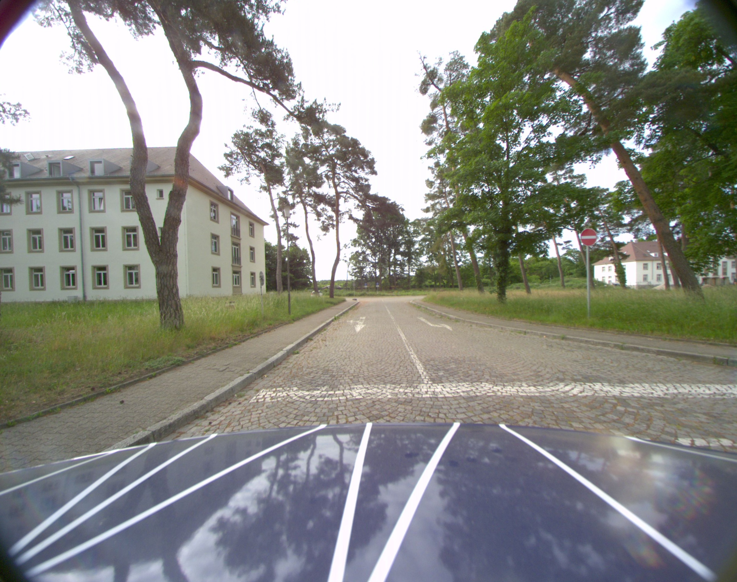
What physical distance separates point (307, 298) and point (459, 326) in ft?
34.4

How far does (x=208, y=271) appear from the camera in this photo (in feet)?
87.0

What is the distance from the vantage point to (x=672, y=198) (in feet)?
47.5

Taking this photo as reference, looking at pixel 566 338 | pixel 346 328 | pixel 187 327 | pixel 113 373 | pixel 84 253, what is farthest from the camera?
pixel 84 253

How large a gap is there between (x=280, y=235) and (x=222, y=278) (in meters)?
13.4

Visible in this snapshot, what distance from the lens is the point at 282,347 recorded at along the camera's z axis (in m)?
7.29

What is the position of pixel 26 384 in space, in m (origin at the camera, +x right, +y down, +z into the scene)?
(-5.42, 1.44, 4.08)

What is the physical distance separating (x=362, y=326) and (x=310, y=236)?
2717 cm

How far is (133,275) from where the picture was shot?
82.8 feet

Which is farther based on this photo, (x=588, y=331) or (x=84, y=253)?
(x=84, y=253)

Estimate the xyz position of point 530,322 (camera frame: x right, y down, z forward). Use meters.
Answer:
(6.37, 1.12, 10.30)

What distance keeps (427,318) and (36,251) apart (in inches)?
1413

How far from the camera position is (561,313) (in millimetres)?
9595

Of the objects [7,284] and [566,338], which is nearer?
[566,338]

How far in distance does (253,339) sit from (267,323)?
236 centimetres

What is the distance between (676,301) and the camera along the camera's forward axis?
778 cm

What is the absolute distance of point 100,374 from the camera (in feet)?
14.9

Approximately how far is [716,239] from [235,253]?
126ft

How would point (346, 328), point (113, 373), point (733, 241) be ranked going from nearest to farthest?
1. point (113, 373)
2. point (346, 328)
3. point (733, 241)

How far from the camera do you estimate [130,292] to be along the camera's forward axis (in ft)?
78.2

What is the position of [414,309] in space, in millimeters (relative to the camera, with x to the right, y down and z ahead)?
(3590, 1242, 20908)

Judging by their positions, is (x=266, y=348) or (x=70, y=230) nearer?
(x=266, y=348)

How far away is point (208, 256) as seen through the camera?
2648 centimetres
